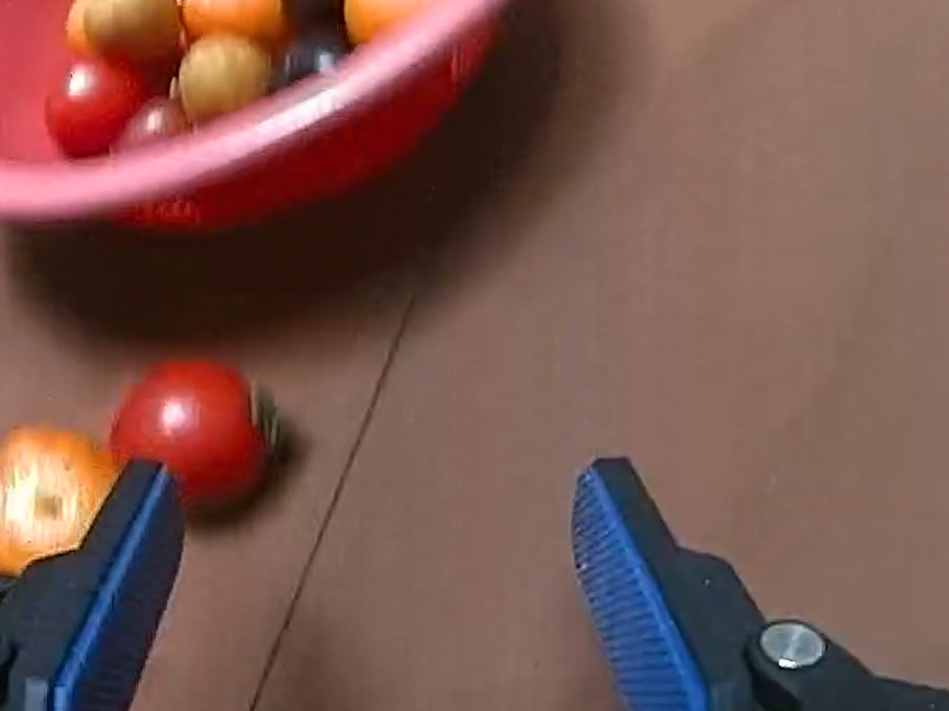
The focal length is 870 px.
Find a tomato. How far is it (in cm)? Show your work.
Location: (201, 421)
Edge pixels: (136, 386), (264, 475)
Size in pixels = √((264 − 136)² + (475 − 386)²) = 156 px
True size ≈ 3.0 cm
Distance = focal length × true size ÷ size in pixels = 870 × 3.0 ÷ 156 = 16.7 cm
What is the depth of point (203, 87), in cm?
22.2
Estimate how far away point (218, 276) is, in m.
0.21
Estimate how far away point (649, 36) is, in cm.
21.5
